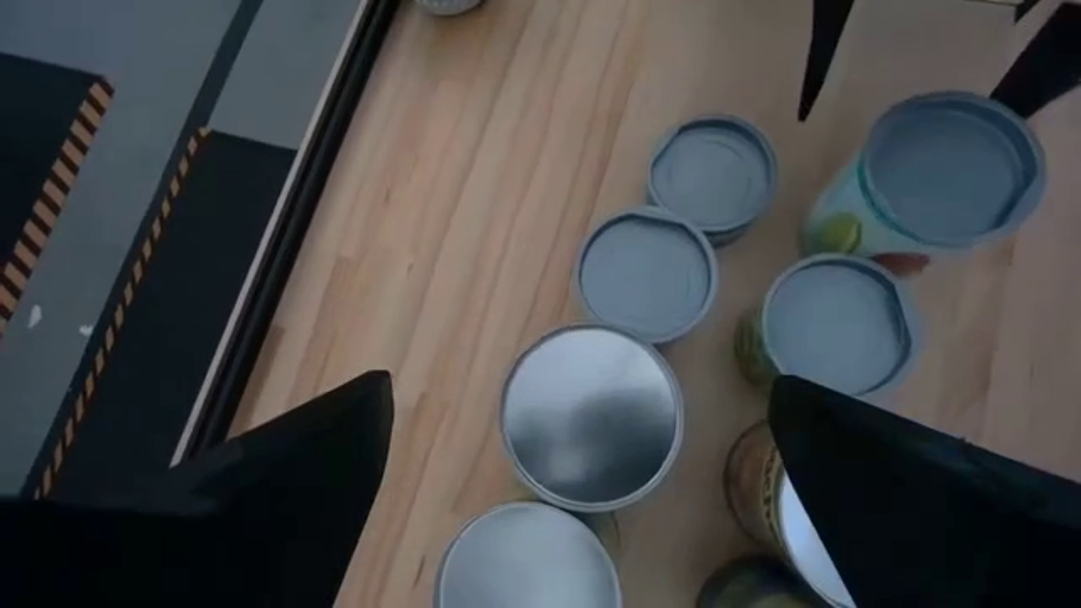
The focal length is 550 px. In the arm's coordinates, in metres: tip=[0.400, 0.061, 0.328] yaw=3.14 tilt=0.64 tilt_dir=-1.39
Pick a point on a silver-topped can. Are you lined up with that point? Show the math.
Silver-topped can: pixel (590, 416)
Spot straight below the gripper: (608, 431)
Error right in the image ≈ -0.007 m
Error up in the image ≈ 0.005 m
Image right, in the arm's axes = (cos(yaw), sin(yaw)) = (cos(3.14), sin(3.14)) = (-1.000, 0.002)
Image up, in the arm's axes = (-sin(yaw), cos(yaw)) = (-0.002, -1.000)
Move = error right × image right + error up × image up = -0.007 × (-1.000, 0.002) + 0.005 × (-0.002, -1.000) = (0.007, -0.005) m
New position = tip + move = (0.400, 0.061) + (0.007, -0.005) = (0.407, 0.056) m
Length of the move = √(0.007² + (-0.005)²) = 0.009 m
Lined up (within 0.02 m)? 0.009 < 0.02, so yes
